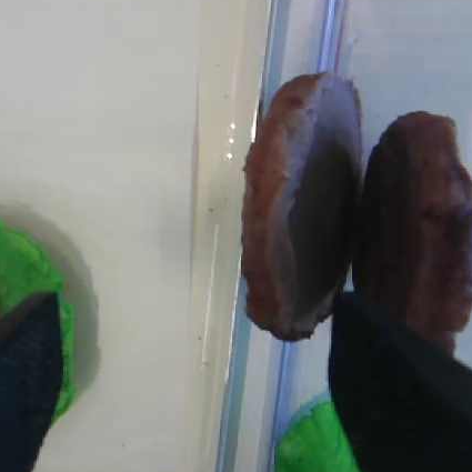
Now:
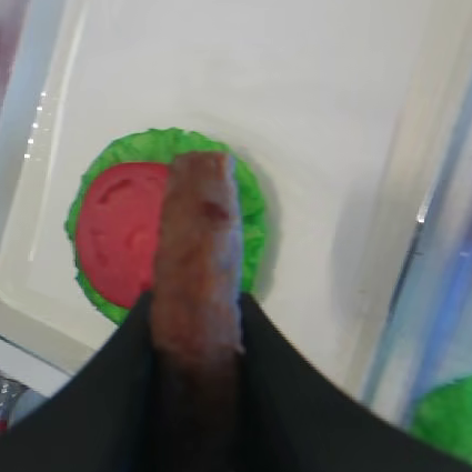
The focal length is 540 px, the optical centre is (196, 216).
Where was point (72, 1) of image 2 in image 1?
out of view
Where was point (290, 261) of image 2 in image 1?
[112, 325]
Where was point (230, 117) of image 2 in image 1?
out of view
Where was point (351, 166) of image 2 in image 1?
[151, 204]
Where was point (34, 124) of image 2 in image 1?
out of view
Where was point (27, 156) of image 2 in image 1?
out of view
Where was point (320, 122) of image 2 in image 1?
[103, 161]
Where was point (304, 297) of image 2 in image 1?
[139, 360]
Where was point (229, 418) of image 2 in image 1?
on the gripper
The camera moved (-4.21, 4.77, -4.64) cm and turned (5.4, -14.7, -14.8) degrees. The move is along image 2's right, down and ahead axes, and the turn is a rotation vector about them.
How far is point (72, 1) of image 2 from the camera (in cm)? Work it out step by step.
In image 1: out of view, so can't triangulate
Depth by eye ≈ 34.3 cm
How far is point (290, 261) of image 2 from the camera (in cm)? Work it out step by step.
In image 1: (112, 325)
Lens distortion: small
With the camera's turn undone = (112, 325) rotated by (-5.4, 14.7, 14.8) degrees = (218, 369)
Disparity in y = 369 − 261 = 108 px
Pixels from centre = 369 − 216 = 153 px
Depth = (focal length × move down − pixels from centre × move ahead) ÷ disparity = (540 × 4.77 − 153 × (-4.64)) ÷ 108 = (2575.8 − (-709.92)) ÷ 108 = 3285.72 ÷ 108 = 30.4 cm
